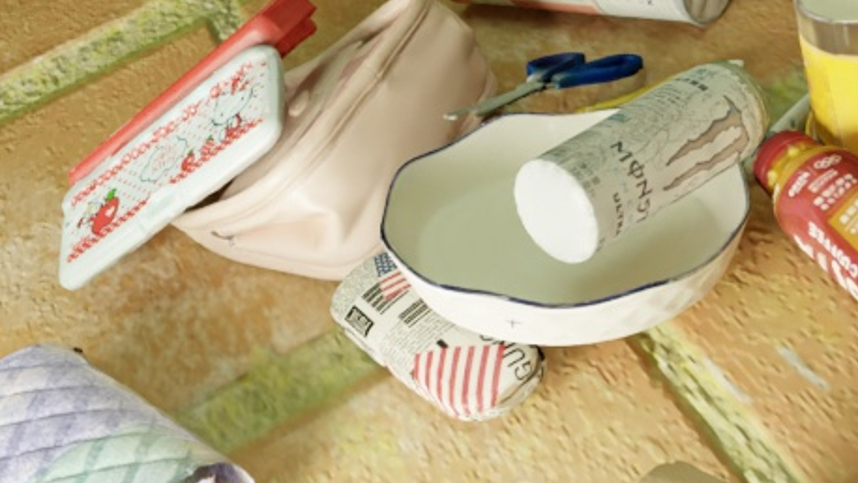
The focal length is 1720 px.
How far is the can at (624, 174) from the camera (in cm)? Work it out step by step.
Opposite edges: (525, 230), (759, 88)
Real span across the line of sight ≈ 14.5 cm
Apparent span = √((759 − 525)² + (230 − 88)²) = 274 px
Depth = focal length × real span ÷ apparent span = 1720 × 14.5 ÷ 274 = 91.0 cm
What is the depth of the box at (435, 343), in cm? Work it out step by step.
Opposite edges: (340, 281), (524, 399)
Real span across the line of sight ≈ 12.1 cm
Apparent span = √((524 − 340)² + (399 − 281)²) = 219 px
Depth = focal length × real span ÷ apparent span = 1720 × 12.1 ÷ 219 = 95.0 cm
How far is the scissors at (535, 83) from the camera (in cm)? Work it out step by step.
Opposite edges: (447, 116), (643, 63)
Real span across the line of sight ≈ 12.7 cm
Apparent span = √((643 − 447)² + (116 − 63)²) = 203 px
Depth = focal length × real span ÷ apparent span = 1720 × 12.7 ÷ 203 = 107.6 cm
